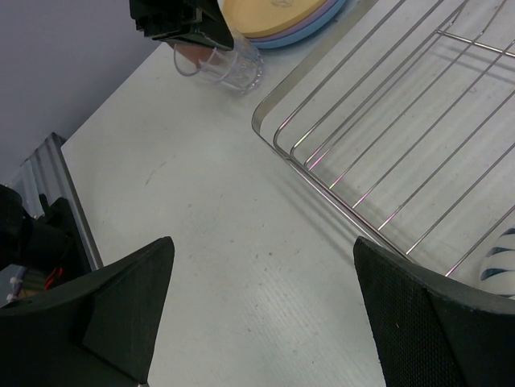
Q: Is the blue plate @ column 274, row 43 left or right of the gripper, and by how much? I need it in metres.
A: Right: 0.015 m.
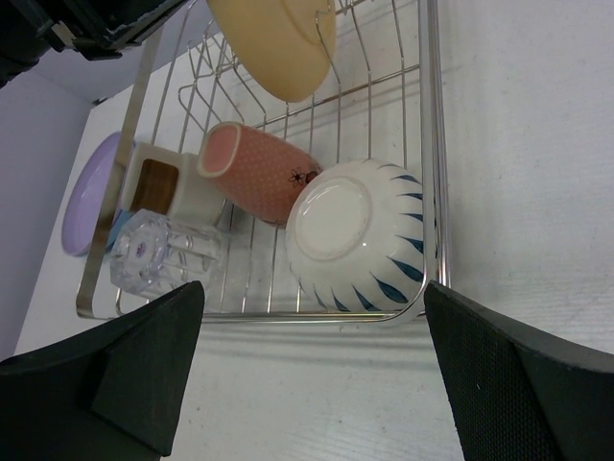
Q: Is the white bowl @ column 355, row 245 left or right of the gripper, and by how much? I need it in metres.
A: Right: 0.025 m.
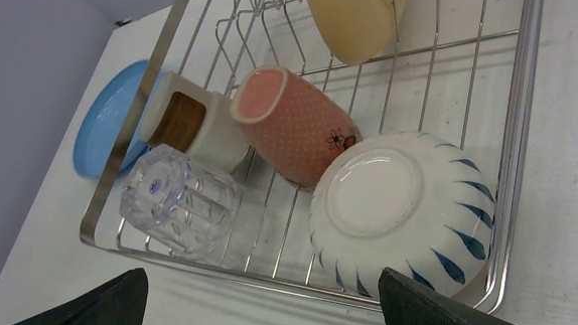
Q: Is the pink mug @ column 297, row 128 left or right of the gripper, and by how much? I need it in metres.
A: Right: 0.022 m.
